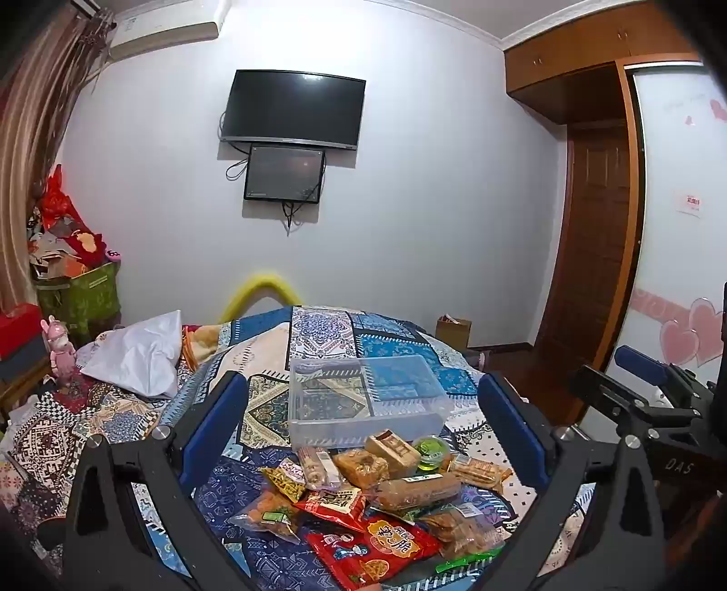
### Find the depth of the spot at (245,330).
Along the camera's viewing axis, the spot at (245,330) is 0.774 m out.

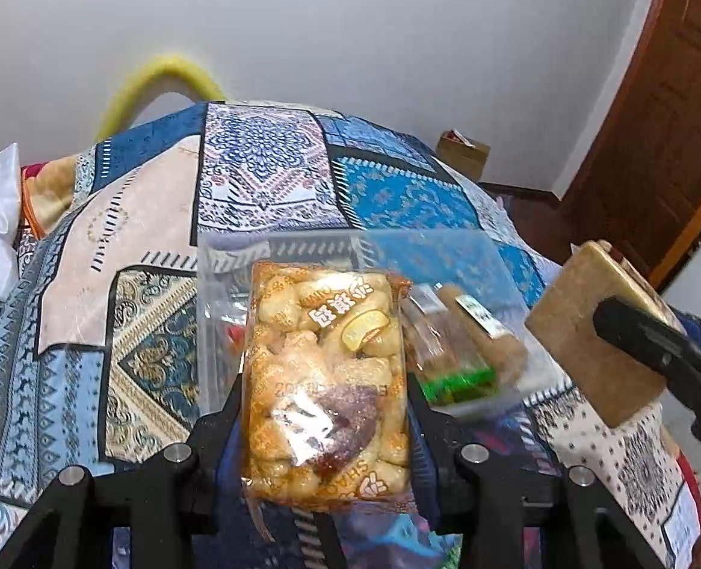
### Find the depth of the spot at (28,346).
Along the camera's viewing axis, the spot at (28,346) is 0.246 m out.

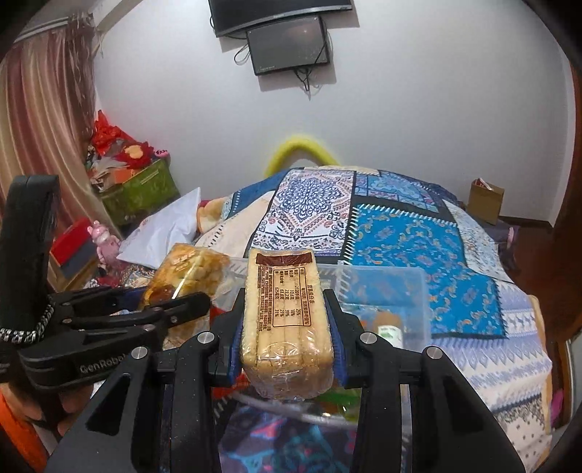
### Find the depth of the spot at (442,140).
Along the camera's viewing axis, the spot at (442,140) is 0.927 m out.

